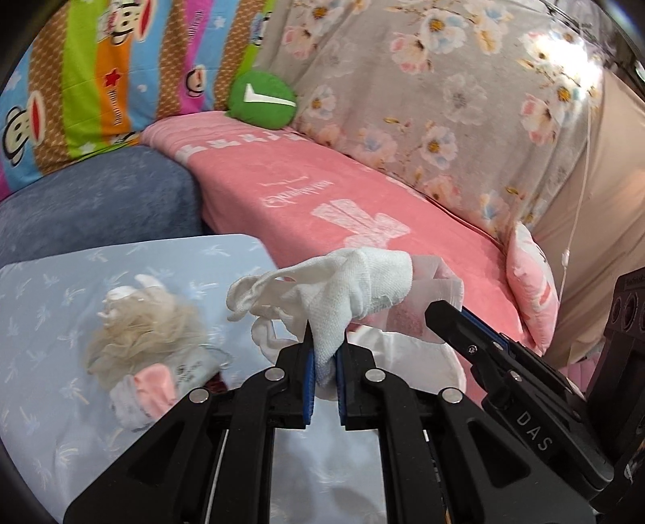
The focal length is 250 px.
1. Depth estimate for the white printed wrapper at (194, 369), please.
224 millimeters
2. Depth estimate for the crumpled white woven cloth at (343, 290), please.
107 millimeters
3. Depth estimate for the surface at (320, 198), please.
644 millimeters
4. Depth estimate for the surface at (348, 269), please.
110 millimeters
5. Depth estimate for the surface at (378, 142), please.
967 millimeters
